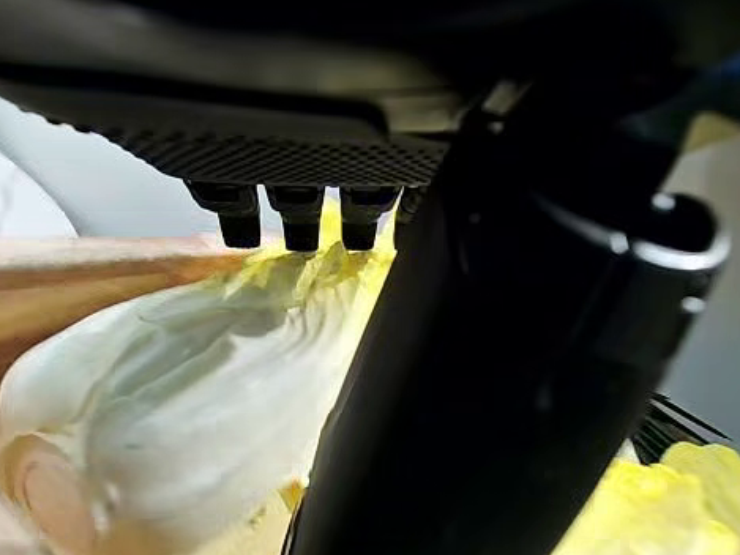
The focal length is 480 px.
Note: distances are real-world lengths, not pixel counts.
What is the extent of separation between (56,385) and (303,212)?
0.262 ft

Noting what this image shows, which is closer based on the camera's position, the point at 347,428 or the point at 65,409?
the point at 347,428

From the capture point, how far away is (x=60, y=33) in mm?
47

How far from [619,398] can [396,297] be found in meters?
0.024

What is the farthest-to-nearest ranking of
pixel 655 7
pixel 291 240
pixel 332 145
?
pixel 291 240, pixel 332 145, pixel 655 7

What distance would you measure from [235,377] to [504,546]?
0.083 m

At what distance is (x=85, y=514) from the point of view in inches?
3.74

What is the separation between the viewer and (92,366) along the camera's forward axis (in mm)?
112

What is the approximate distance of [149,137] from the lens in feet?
0.225

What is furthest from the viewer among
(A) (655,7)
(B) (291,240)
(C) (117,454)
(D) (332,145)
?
(B) (291,240)

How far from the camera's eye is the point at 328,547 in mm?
59

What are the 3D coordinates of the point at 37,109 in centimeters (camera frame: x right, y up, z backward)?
(-4.4, 2.2, -6.2)

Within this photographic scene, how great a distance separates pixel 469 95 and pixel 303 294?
10.8cm

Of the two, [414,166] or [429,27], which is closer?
[429,27]

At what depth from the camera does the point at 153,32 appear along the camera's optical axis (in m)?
0.047

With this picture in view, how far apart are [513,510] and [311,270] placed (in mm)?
122

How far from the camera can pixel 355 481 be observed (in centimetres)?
5.5

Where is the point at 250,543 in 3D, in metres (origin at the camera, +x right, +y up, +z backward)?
(-0.036, -0.080, -0.139)

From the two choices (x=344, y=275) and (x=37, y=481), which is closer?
(x=37, y=481)

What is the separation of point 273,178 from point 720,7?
0.065 metres

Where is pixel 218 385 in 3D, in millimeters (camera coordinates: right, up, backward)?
(-38, -27, -117)

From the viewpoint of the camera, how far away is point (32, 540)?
7.7 cm

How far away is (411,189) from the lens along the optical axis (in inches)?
4.50
